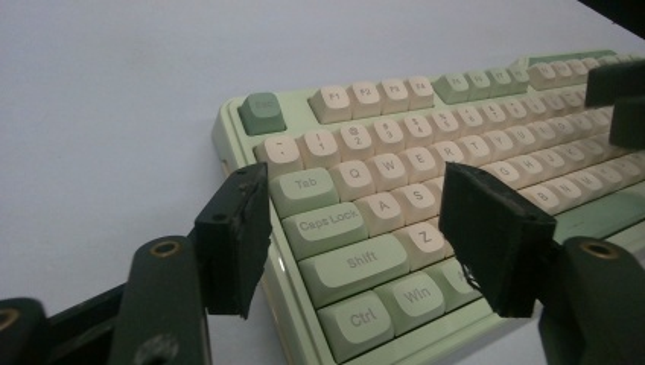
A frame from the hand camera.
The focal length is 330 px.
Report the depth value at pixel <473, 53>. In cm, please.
31.9 cm
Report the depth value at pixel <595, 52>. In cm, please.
29.1 cm
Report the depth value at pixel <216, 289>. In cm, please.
7.0 cm
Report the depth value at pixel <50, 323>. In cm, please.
5.5 cm
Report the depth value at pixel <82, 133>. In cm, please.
17.5 cm
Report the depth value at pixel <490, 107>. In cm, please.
19.6 cm
